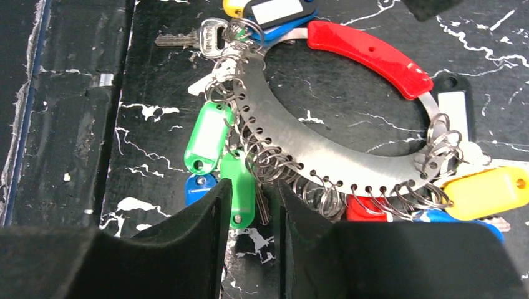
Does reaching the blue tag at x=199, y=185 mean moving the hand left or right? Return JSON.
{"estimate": "left"}
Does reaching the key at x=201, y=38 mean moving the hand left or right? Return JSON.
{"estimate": "left"}
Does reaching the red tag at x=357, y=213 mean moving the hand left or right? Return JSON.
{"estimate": "right"}
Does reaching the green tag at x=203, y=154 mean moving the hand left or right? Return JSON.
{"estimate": "left"}
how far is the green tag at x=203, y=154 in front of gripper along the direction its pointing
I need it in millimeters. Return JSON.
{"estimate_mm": 25}
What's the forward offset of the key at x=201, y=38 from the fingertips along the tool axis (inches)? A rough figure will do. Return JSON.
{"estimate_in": 4}
